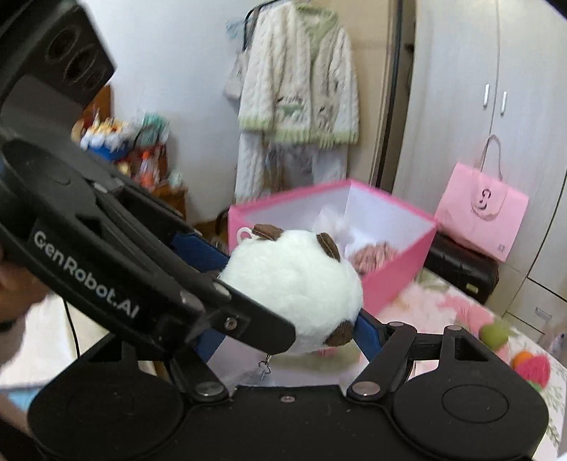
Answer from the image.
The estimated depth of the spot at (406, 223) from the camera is four hundred forty-four millimetres.
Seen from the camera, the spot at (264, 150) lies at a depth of one thousand eighty-four millimetres.
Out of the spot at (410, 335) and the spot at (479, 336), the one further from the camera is the spot at (479, 336).
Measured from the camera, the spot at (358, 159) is one thousand two hundred seventy-three millimetres away.
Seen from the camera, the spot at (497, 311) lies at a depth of eight hundred twenty-five millimetres.
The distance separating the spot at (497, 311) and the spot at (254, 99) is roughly one thousand three hundred nineteen millimetres.
